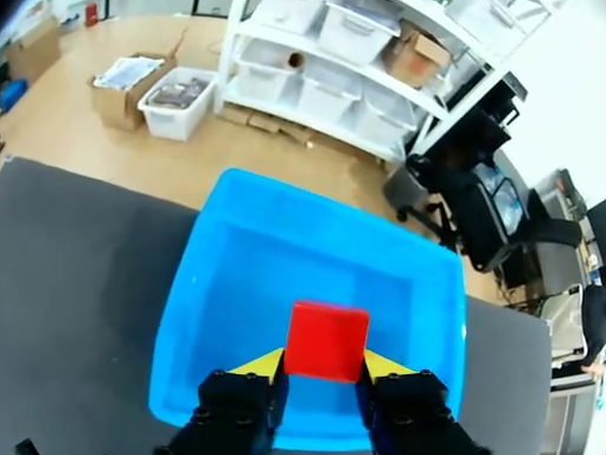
Exceeds 2cm in width: the red cube at pixel (x=326, y=334)? Yes.
What is the depth value of the red cube at pixel (x=326, y=334)? Tell me briefly. The red cube at pixel (x=326, y=334) sits about 10.2cm away.
Next, the distance between the blue plastic box at pixel (x=270, y=244) and the red cube at pixel (x=326, y=334). Tell me briefly. Close to 13.8cm.
